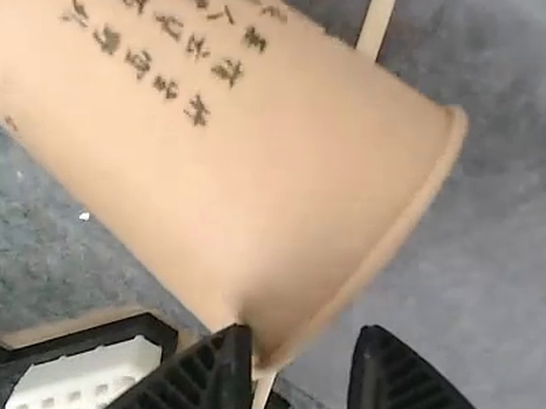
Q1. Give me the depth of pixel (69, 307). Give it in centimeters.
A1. 20.9

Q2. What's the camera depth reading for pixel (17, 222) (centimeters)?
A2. 19.3

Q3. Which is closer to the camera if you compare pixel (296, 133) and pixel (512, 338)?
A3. pixel (296, 133)

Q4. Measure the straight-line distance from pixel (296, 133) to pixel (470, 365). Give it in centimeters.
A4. 12.8

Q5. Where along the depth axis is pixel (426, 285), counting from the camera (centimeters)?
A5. 19.5

